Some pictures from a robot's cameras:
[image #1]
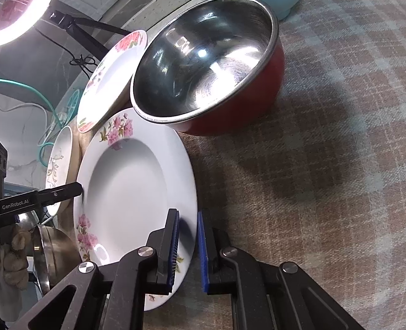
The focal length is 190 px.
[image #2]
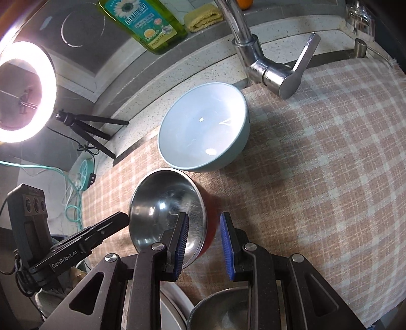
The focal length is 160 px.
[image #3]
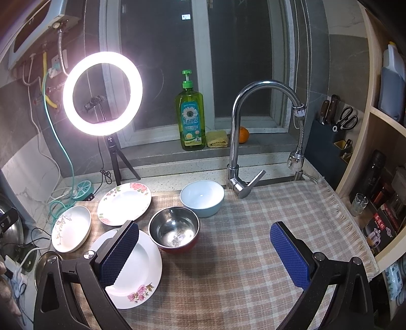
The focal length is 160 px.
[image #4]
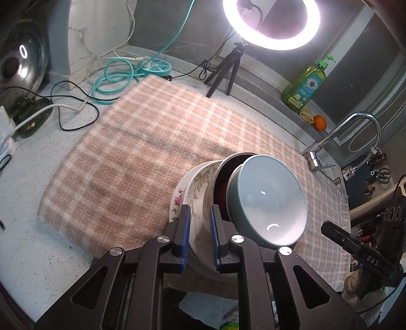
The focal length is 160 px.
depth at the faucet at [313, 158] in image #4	0.421 m.
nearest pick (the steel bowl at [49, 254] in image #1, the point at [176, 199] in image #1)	The point at [176, 199] in image #1.
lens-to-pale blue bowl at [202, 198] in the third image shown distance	0.413 m.
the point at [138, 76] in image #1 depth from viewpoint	0.133 m.
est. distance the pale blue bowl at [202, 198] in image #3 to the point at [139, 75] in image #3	0.377 m.
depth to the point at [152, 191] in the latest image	0.236 m.
